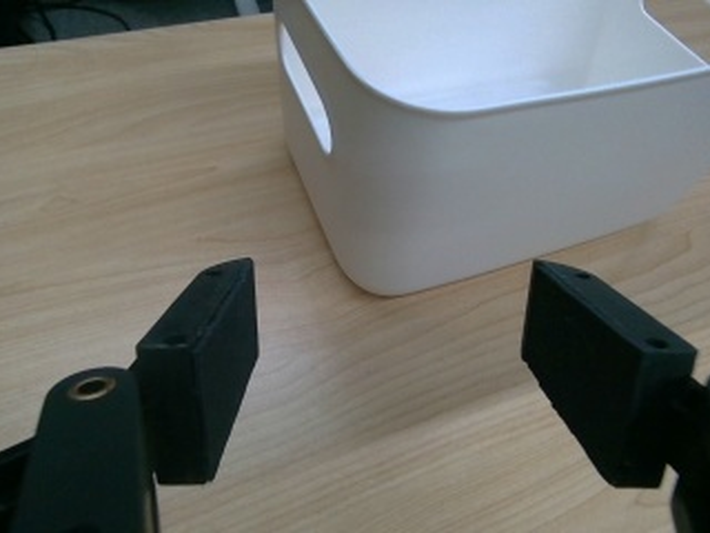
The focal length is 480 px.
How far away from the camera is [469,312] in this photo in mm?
291

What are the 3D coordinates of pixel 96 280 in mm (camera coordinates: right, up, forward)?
(-151, -8, 278)

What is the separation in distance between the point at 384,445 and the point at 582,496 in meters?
0.10

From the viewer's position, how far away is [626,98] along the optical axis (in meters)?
0.19

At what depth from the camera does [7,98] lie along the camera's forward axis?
351 millimetres

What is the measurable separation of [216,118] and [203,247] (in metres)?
0.12

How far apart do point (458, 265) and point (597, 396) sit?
196 mm

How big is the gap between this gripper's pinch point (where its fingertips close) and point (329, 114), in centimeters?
11.9

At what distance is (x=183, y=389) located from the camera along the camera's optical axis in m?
0.07

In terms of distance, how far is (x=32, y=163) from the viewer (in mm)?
320

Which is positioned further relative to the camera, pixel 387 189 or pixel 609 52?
pixel 609 52

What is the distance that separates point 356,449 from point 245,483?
56 mm

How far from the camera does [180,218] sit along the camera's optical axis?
0.31m

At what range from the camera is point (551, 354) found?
91mm

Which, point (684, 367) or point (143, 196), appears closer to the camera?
point (684, 367)

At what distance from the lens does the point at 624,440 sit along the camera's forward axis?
7.2 centimetres

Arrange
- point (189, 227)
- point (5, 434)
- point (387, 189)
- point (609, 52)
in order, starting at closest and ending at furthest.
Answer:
point (387, 189)
point (5, 434)
point (189, 227)
point (609, 52)

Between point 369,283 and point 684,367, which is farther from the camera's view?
point 369,283

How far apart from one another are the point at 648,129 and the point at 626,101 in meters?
0.04

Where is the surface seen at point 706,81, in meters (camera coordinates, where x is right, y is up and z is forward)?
(0.142, 0.075, 0.196)

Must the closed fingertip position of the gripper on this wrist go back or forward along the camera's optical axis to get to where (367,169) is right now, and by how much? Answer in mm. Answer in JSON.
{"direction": "forward", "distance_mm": 83}

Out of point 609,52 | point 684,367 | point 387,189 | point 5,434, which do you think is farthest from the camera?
point 609,52

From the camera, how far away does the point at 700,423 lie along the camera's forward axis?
0.07m

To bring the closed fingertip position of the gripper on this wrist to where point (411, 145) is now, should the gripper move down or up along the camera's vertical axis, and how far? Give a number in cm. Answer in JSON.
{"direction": "up", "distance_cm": 5.2}

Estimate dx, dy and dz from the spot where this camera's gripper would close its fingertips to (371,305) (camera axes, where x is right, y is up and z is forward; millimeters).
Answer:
(2, -15, 174)

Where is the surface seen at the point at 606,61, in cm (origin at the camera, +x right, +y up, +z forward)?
(19.1, 15.6, 36.6)

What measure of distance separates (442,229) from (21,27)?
1.52 metres
